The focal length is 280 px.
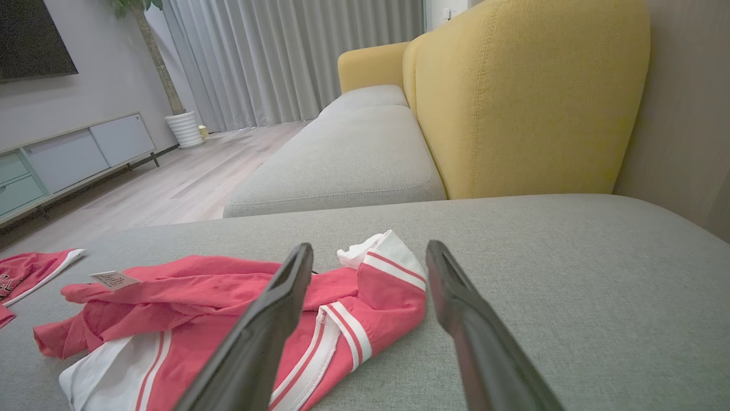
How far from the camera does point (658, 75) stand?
42.5cm

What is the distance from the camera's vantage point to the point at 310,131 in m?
1.149

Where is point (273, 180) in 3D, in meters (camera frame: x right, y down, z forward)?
(-0.236, -0.125, 0.723)

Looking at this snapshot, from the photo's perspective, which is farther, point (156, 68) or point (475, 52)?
point (156, 68)

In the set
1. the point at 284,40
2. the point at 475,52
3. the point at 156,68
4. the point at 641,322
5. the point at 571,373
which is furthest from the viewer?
the point at 284,40

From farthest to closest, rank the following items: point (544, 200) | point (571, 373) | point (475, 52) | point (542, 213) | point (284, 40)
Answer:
point (284, 40) → point (475, 52) → point (544, 200) → point (542, 213) → point (571, 373)

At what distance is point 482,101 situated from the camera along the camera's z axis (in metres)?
0.491

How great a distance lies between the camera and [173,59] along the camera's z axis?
10.838ft

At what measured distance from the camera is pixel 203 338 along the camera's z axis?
0.264 meters

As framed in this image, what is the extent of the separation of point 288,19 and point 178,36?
139.8cm

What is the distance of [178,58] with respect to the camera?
11.173 ft

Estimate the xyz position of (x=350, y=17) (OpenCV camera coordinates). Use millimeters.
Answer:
(-168, -2386, 3132)

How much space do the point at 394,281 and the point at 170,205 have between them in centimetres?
189.3

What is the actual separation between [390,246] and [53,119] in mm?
3137

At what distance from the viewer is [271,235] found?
43.0 cm

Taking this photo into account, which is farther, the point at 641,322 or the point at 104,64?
the point at 104,64

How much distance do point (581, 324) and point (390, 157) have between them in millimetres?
587

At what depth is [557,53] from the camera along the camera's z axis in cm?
42.7

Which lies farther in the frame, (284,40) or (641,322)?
(284,40)

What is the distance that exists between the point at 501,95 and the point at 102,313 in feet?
2.004

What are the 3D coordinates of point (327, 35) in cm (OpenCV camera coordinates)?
(-44.5, -224.8, 323.2)

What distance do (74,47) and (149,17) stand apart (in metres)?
1.065

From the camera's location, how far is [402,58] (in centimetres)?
246.8
